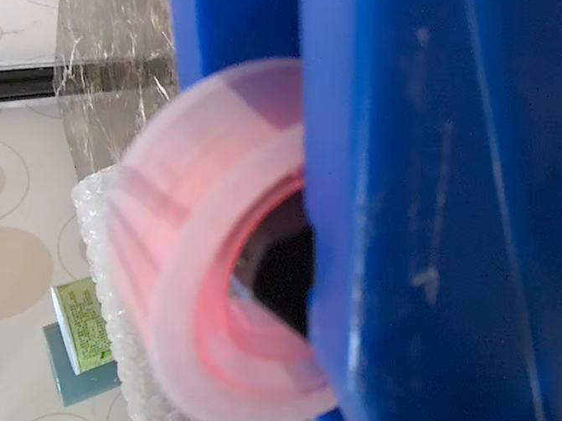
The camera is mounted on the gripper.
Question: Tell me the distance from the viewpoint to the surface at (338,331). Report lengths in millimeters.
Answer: Approximately 69 millimeters.

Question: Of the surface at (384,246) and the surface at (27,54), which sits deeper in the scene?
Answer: The surface at (27,54).

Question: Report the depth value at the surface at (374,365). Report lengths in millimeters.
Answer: Approximately 67 millimeters.

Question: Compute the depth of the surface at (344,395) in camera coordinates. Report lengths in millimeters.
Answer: Approximately 72 millimeters.

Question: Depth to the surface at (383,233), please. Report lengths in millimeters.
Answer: Approximately 60 millimeters.

